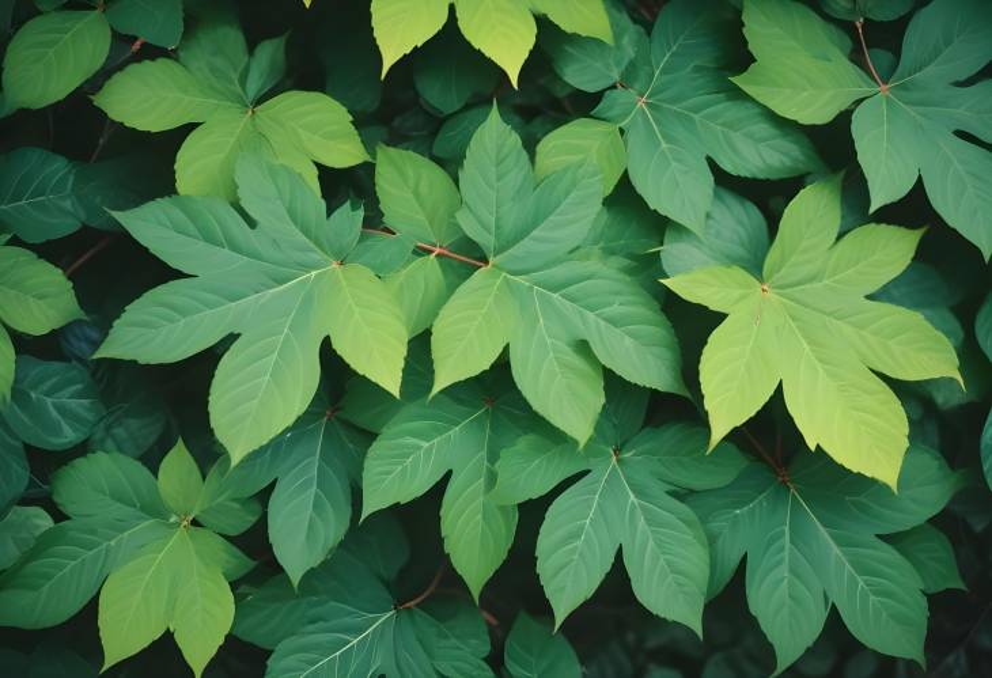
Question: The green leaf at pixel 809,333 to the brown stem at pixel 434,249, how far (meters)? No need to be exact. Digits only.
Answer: 0.18

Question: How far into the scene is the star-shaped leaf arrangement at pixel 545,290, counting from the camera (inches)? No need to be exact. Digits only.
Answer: 26

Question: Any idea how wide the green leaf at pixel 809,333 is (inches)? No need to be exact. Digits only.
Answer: 5

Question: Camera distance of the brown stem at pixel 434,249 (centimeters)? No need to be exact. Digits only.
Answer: 67

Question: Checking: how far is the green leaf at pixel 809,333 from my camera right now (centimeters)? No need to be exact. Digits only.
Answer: 65

